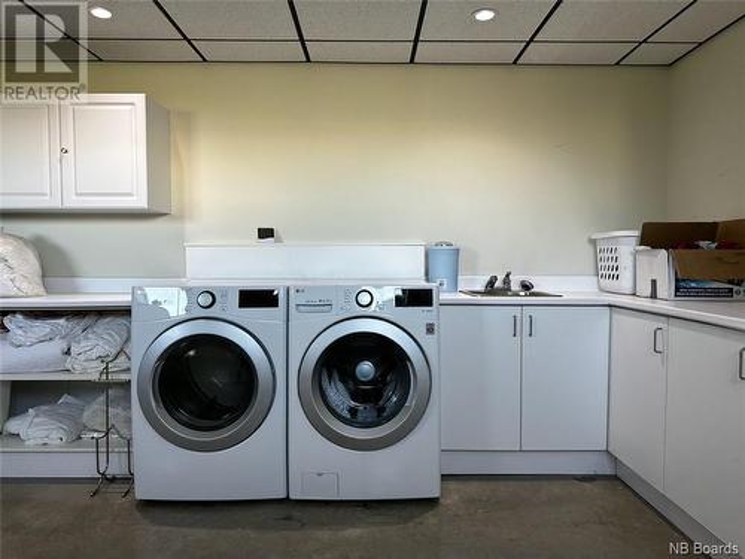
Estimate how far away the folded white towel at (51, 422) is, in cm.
236.3
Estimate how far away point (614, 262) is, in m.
2.57
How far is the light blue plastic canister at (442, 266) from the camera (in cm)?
268.8
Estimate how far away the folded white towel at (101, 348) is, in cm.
231.4
